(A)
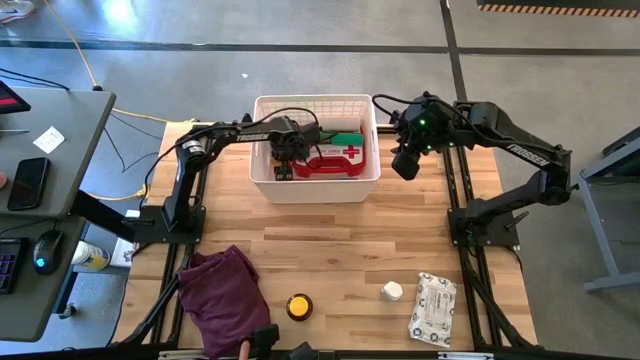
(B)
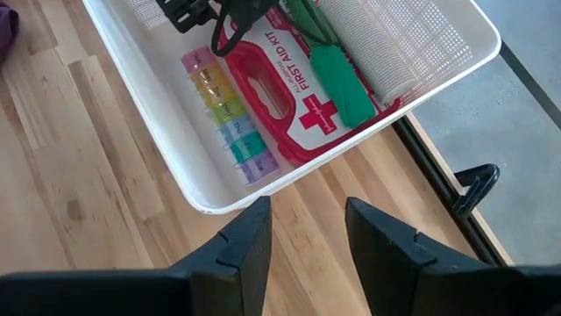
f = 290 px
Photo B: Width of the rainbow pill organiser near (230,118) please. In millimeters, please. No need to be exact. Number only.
48

